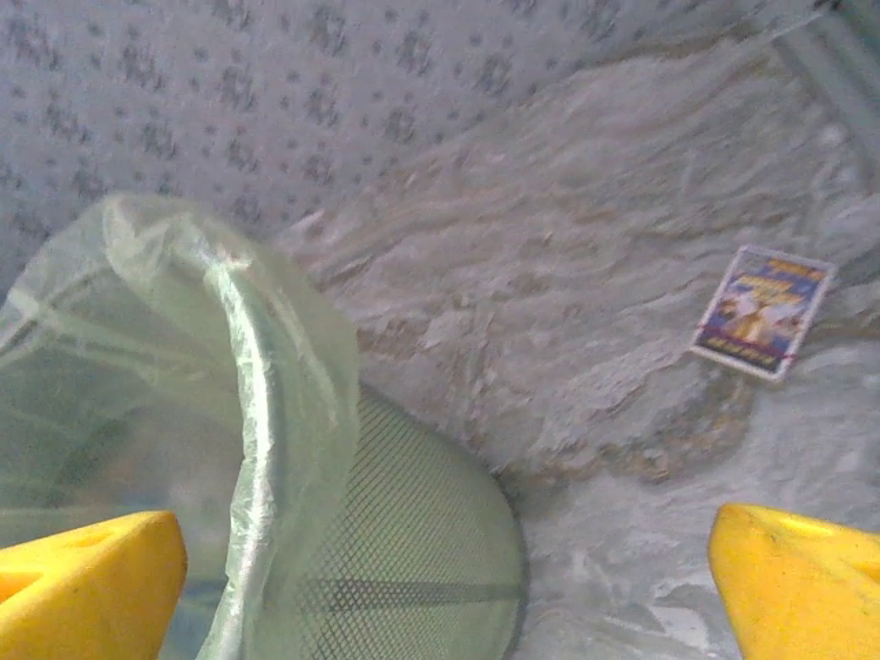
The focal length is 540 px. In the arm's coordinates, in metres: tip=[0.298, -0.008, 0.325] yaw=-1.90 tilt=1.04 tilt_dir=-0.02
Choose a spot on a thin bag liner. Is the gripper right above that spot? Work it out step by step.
Thin bag liner: at (261, 358)
Going straight down, the gripper lands at: (678, 601)
Error right in the picture ≈ -0.079 m
Error up in the picture ≈ 0.064 m
Picture right, in the arm's axes = (cos(yaw), sin(yaw)) = (cos(-1.90), sin(-1.90)) = (-0.323, -0.946)
Picture up, in the arm's axes = (-sin(yaw), cos(yaw)) = (0.946, -0.323)
Move = error right × picture right + error up × picture up = -0.079 × (-0.323, -0.946) + 0.064 × (0.946, -0.323) = (0.086, 0.054) m
Goal = tip + move = (0.298, -0.008) + (0.086, 0.054) = (0.384, 0.046) m
Length of the move = √(0.086² + 0.054²) = 0.102 m
Lined up (within 0.02 m)? 0.102 ≥ 0.02, so no
